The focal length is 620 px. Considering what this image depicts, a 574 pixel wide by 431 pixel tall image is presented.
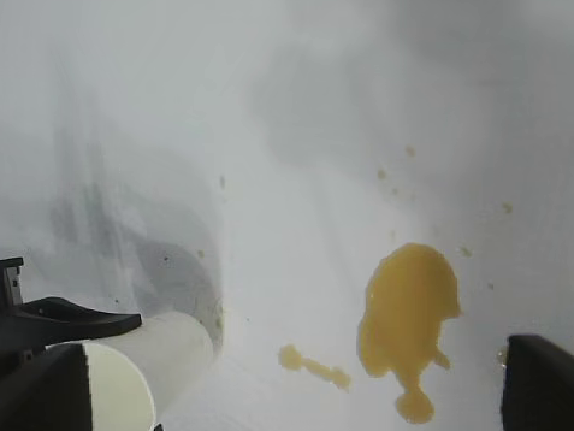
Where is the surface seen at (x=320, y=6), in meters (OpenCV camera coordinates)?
(0.017, -0.107, 0.318)

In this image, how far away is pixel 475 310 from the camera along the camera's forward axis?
0.272 meters

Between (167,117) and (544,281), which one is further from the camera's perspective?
(167,117)

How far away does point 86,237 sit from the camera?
493 millimetres

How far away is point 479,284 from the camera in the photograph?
0.270 metres

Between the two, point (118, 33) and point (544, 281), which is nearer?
point (544, 281)

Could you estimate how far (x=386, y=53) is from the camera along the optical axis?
0.294 m

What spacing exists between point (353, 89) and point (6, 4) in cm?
38.7

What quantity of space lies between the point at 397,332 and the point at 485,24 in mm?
146

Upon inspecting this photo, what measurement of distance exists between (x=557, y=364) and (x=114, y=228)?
402 millimetres

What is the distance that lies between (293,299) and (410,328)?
2.98 inches

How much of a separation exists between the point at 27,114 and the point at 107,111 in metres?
0.128

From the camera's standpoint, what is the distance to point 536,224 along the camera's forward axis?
252 millimetres

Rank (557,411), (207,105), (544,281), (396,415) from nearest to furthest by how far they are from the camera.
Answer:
(557,411), (544,281), (396,415), (207,105)

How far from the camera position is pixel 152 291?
1.436ft

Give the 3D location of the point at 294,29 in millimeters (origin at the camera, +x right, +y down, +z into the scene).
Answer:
(4, -99, 330)

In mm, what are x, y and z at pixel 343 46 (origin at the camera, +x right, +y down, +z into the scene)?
(28, -84, 309)

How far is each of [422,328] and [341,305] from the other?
0.159 feet

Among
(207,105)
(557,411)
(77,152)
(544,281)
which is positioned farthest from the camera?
(77,152)

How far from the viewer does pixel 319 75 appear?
1.052ft

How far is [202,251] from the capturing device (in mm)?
396

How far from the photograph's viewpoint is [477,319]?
0.891 ft

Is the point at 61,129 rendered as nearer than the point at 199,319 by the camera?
No
